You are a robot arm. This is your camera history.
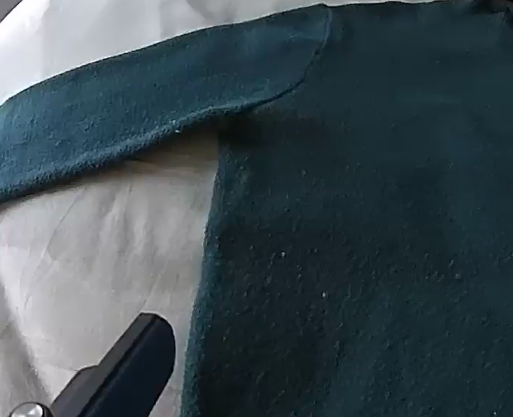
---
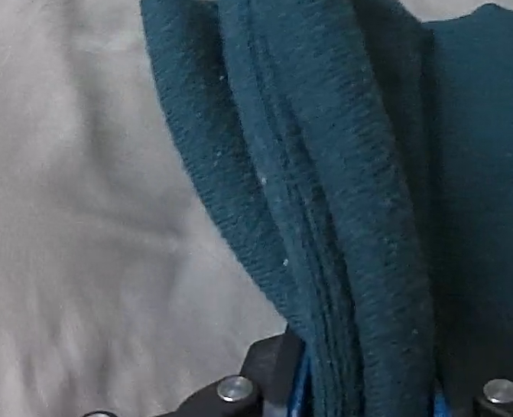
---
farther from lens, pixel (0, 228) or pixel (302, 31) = pixel (0, 228)
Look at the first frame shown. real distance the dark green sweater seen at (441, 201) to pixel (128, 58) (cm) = 29
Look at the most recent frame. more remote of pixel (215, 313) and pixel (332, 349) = pixel (215, 313)
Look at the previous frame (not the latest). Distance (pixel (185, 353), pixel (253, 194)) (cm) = 10
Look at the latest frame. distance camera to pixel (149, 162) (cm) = 18
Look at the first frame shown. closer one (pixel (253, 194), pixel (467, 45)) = pixel (253, 194)
